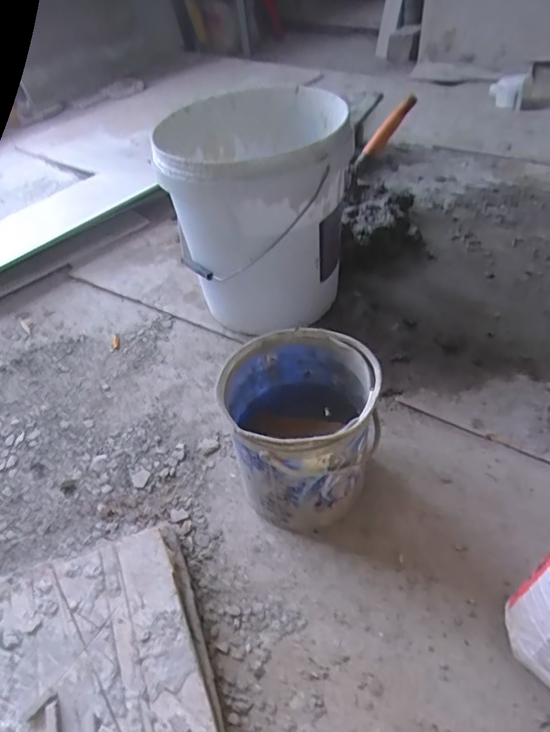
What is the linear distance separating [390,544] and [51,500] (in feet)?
1.499

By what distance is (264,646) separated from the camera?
54.0cm

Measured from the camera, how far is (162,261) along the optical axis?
1.046 metres

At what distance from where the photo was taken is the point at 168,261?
1.039 meters

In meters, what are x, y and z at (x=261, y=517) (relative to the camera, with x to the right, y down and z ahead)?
(-0.017, 0.196, 0.640)

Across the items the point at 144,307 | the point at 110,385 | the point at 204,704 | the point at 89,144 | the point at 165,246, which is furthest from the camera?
the point at 89,144

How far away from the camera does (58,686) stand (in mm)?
478

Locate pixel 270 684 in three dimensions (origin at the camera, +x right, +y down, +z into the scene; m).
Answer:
(-0.005, 0.330, 0.515)

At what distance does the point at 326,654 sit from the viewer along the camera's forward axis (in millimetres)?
530

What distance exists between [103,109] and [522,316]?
1491 mm

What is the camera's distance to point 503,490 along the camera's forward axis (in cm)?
63.5

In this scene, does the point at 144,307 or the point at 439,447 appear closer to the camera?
the point at 439,447

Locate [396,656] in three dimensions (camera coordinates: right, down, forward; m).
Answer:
(0.127, 0.305, 0.521)

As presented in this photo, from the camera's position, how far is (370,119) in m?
1.248

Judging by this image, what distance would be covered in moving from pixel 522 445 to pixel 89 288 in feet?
2.726

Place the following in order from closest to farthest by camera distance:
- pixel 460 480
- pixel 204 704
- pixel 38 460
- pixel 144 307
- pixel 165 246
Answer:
pixel 204 704
pixel 460 480
pixel 38 460
pixel 144 307
pixel 165 246

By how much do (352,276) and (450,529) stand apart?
0.483m

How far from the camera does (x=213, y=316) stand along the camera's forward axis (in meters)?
0.899

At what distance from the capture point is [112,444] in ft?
2.433

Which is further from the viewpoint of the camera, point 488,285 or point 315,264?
point 488,285

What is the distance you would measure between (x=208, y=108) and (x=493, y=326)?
0.579 metres

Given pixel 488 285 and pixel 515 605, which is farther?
pixel 488 285

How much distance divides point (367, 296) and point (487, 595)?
20.69 inches
